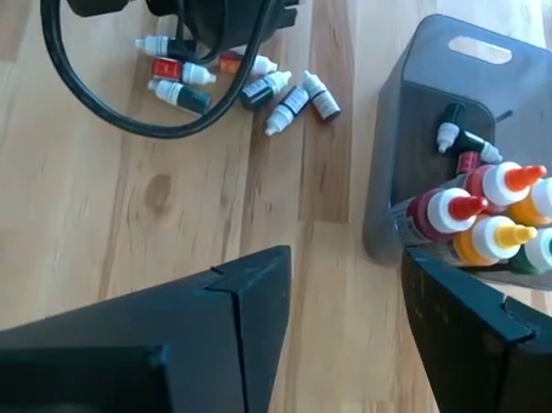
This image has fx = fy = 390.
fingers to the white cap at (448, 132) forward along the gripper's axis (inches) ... 10.0
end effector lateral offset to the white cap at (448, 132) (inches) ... right by 4.3
